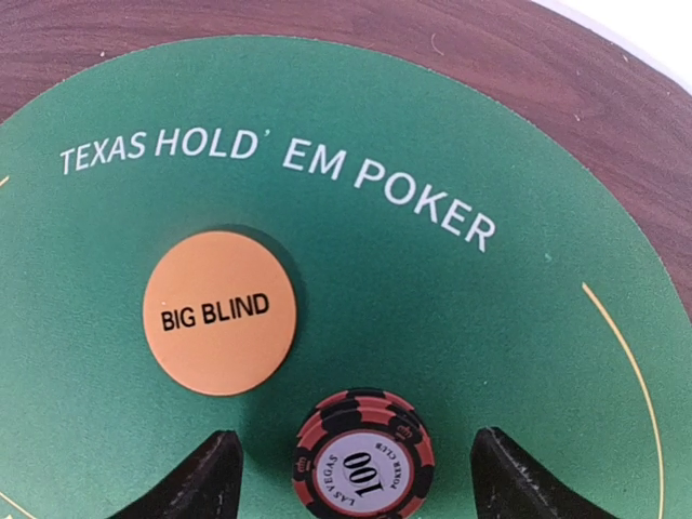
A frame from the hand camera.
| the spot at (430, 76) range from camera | 4.7 inches. |
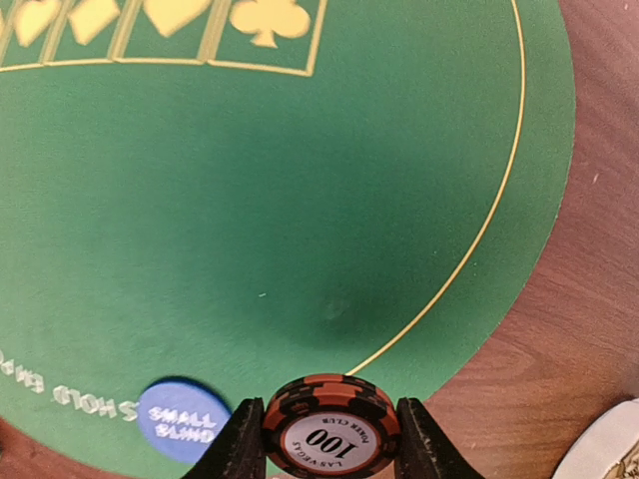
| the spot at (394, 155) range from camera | 5.2 inches. |
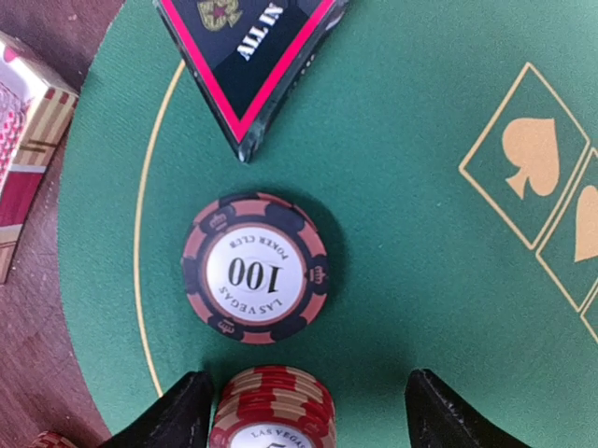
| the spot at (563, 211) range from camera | 3.6 inches. |
